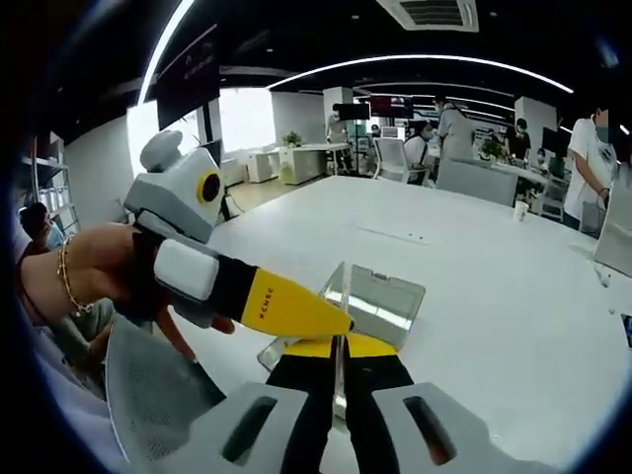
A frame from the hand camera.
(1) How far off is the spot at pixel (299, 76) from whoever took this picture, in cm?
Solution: 368.3
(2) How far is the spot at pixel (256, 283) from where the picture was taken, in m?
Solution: 0.081
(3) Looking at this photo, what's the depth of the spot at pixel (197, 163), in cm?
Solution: 11.5
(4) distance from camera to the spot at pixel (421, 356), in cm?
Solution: 27.4
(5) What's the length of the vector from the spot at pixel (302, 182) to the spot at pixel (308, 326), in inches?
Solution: 171.3
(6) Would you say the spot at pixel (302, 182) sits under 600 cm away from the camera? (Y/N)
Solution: Y
